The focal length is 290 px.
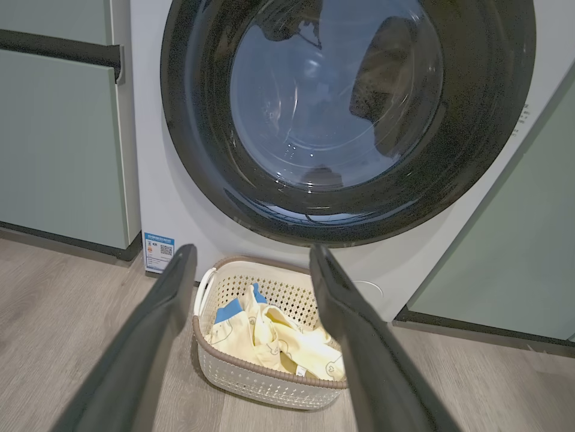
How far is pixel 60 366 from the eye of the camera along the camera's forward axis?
487 mm

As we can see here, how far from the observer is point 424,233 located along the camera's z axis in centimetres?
55.8

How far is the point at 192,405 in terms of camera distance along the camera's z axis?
19.36 inches

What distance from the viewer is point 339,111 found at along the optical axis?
18.37 inches

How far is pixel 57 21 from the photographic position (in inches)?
14.59

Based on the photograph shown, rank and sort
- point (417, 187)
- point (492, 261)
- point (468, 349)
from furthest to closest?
point (468, 349) → point (492, 261) → point (417, 187)

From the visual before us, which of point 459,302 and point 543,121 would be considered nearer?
point 543,121

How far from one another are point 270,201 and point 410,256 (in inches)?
11.66

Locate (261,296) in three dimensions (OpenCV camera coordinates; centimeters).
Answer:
(-5.5, 16.8, 60.9)

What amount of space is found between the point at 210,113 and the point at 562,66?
0.479 metres

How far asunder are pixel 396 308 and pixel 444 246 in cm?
19.3

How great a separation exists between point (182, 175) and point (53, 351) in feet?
1.371

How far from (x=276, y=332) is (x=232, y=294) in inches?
5.57

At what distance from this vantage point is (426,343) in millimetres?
730

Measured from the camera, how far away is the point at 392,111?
0.456 meters

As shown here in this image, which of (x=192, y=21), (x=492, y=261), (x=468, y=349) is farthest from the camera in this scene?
(x=468, y=349)

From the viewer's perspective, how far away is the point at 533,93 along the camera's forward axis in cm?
41.7

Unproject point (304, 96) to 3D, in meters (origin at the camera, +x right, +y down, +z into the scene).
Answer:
(0.026, -0.186, 0.458)

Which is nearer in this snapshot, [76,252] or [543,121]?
[543,121]

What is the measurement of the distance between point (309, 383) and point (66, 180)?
57.0 centimetres

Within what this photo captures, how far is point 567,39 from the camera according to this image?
1.233 ft

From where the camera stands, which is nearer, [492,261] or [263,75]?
[263,75]

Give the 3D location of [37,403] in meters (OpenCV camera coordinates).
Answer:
(-0.415, 0.315, 0.433)
